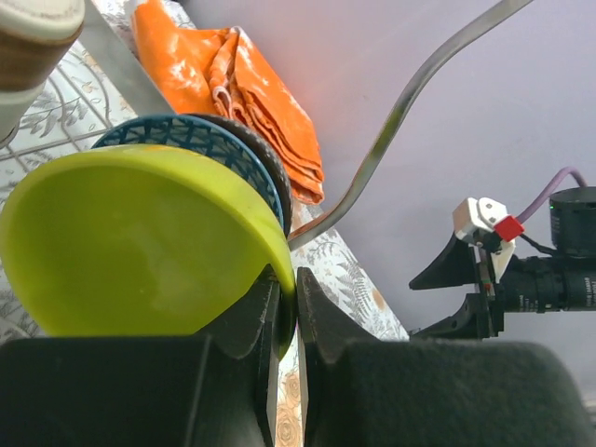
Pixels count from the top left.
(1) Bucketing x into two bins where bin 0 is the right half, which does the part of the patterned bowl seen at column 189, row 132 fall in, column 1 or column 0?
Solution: column 1
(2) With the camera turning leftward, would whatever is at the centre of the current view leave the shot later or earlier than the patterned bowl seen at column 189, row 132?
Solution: earlier
